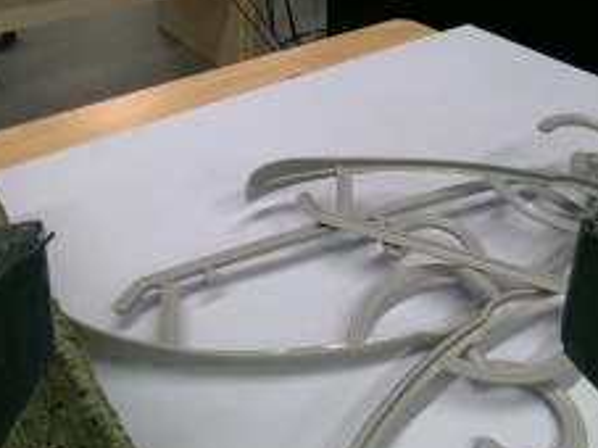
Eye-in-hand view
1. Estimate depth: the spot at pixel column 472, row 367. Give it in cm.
31.1 cm.
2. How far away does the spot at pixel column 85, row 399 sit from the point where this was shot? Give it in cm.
15.6 cm.
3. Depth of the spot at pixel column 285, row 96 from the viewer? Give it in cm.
55.0 cm.
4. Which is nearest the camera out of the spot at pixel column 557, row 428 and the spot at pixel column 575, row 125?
The spot at pixel column 557, row 428.
